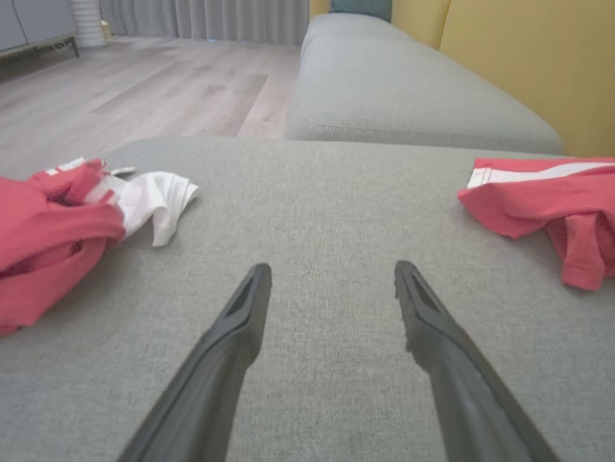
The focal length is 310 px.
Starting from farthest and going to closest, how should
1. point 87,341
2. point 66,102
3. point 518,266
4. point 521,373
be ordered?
point 66,102, point 518,266, point 87,341, point 521,373

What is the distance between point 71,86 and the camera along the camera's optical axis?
71.88 inches

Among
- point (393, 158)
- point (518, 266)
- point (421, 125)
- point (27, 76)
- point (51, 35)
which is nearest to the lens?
point (518, 266)

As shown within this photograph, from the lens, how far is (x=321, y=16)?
7.127 feet

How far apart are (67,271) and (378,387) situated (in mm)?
177

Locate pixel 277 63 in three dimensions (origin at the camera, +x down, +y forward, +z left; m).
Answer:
(-1.312, 2.513, 0.230)

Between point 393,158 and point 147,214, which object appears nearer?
point 147,214

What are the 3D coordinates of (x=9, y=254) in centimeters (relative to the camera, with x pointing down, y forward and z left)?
(1.2, 16.0, 14.8)

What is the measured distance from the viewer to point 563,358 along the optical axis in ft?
0.532

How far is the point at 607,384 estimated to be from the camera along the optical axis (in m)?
0.150

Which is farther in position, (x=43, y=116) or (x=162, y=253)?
(x=43, y=116)

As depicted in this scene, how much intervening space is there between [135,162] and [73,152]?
1.079 metres

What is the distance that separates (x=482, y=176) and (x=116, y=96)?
1.948 m

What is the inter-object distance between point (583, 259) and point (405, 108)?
0.476 m

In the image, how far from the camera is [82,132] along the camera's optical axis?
52.19 inches

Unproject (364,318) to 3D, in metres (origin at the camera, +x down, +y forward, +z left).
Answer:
(0.053, 0.184, -0.034)

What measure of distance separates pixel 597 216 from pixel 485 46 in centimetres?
106.3

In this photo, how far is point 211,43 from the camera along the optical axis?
3070 mm

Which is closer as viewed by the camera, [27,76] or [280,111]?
[280,111]

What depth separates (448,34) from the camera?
1.271 m

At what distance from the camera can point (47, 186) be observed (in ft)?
0.700

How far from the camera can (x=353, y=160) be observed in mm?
355

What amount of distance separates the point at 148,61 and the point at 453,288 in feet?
9.319
